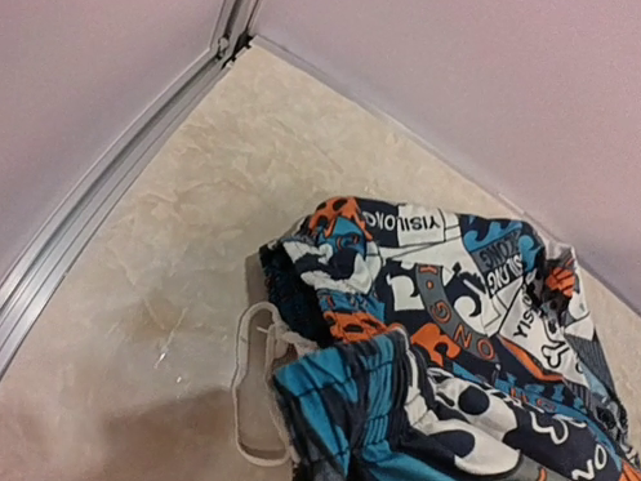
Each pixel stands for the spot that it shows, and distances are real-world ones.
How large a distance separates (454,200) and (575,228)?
0.183 meters

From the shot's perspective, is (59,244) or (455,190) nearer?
(59,244)

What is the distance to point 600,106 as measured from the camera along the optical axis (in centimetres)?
35.6

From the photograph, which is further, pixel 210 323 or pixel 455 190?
pixel 455 190

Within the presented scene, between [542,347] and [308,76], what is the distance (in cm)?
35.7

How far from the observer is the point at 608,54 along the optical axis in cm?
31.5

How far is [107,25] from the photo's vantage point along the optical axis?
0.228 meters

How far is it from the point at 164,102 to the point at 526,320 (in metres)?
0.395

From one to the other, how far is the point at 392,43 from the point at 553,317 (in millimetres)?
320

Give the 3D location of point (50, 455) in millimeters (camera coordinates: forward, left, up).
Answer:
(214, 167, -132)

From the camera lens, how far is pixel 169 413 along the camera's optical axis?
10.13 inches

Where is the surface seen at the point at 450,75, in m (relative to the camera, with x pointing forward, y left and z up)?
(0.403, -0.129, 0.165)

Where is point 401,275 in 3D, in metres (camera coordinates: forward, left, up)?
(0.353, -0.066, -0.028)

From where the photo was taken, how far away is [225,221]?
330mm

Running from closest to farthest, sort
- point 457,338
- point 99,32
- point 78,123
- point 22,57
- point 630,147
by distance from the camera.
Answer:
point 22,57, point 99,32, point 78,123, point 457,338, point 630,147

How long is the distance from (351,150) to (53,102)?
270 mm

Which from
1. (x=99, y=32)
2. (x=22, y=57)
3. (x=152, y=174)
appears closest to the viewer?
(x=22, y=57)

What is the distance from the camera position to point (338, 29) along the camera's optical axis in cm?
41.0

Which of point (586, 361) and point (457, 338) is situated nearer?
point (457, 338)

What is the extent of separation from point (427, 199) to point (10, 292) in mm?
371

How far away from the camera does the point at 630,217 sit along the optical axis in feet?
1.423

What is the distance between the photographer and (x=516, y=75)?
0.373 metres

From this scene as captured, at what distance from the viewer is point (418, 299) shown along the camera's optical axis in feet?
1.146
